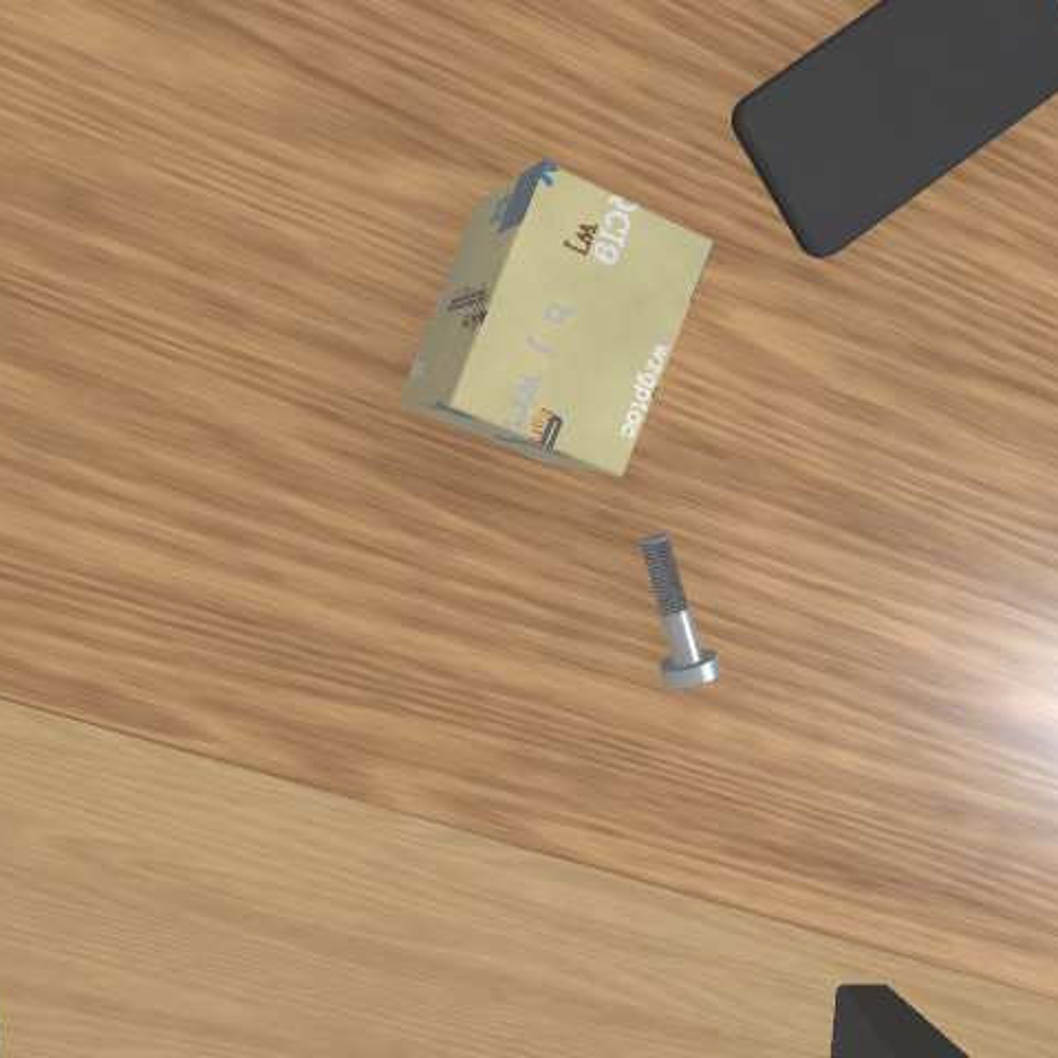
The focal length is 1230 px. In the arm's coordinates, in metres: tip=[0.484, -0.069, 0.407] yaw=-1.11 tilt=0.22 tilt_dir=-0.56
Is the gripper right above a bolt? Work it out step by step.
Bolt: pixel (677, 620)
Spot straight below the gripper: (243, 540)
Offset right in the picture ≈ 0.163 m
Offset up in the picture ≈ -0.032 m
Picture right, in the arm's axes = (cos(yaw), sin(yaw)) = (cos(-1.11), sin(-1.11)) = (0.445, -0.896)
Picture up, in the arm's axes = (-sin(yaw), cos(yaw)) = (0.896, 0.445)
Move = offset right · picture right + offset up · picture up = 0.163 · (0.445, -0.896) + (-0.032) · (0.896, 0.445) = (0.044, -0.160) m
Goal = tip + move = (0.484, -0.069) + (0.044, -0.160) = (0.528, -0.229) m
Distance to move = √(0.044² + (-0.160)²) = 0.166 m
Lined up (within 0.02 m)? 0.166 ≥ 0.02, so no
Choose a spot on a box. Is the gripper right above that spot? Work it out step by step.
Box: pixel (556, 320)
Spot straight below the gripper: (243, 540)
Offset right in the picture ≈ 0.089 m
Offset up in the picture ≈ 0.076 m
Picture right, in the arm's axes = (cos(yaw), sin(yaw)) = (cos(-1.11), sin(-1.11)) = (0.445, -0.896)
Picture up, in the arm's axes = (-sin(yaw), cos(yaw)) = (0.896, 0.445)
Move = offset right · picture right + offset up · picture up = 0.089 · (0.445, -0.896) + 0.076 · (0.896, 0.445) = (0.108, -0.046) m
Goal = tip + move = (0.484, -0.069) + (0.108, -0.046) = (0.592, -0.115) m
Distance to move = √(0.108² + (-0.046)²) = 0.117 m
Lined up (within 0.02 m)? 0.117 ≥ 0.02, so no
